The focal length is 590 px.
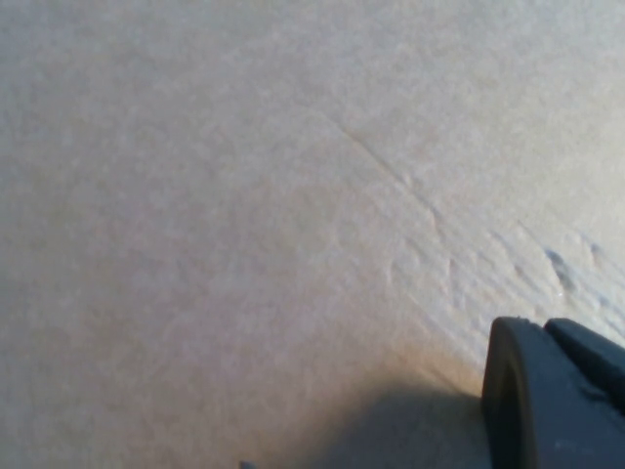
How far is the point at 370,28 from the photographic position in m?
0.167

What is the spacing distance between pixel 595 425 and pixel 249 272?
0.227ft

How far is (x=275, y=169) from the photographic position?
13.7 centimetres

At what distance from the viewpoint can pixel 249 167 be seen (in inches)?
5.34

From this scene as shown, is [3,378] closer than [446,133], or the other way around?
[3,378]

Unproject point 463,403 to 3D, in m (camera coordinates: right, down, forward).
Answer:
(0.030, 0.033, 0.120)

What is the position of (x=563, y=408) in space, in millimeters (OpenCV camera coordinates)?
(35, 24, 83)

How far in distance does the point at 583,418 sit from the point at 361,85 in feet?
0.334

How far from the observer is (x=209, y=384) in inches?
4.34

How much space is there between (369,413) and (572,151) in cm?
9.4

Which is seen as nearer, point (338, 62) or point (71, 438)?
point (71, 438)

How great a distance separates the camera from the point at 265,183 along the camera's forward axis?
135 mm

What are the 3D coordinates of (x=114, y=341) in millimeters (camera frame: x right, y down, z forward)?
(-37, 19, 110)

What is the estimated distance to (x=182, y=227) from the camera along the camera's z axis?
4.90 inches

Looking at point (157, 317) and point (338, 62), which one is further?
point (338, 62)

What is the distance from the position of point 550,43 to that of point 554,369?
12.4 centimetres

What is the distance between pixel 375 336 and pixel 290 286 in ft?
0.067

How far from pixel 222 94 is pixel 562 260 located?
3.57 inches

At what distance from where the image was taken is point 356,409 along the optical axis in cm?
11.4

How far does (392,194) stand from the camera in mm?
141

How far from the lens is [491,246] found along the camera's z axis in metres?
0.140
